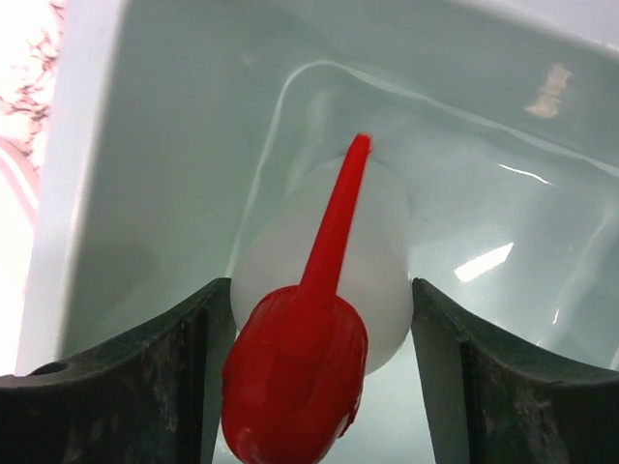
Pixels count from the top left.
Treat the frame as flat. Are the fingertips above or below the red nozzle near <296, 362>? above
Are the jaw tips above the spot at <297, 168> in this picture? no
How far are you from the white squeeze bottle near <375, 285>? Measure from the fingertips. roughly 30 millimetres
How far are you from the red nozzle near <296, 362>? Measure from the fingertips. roughly 58 millimetres
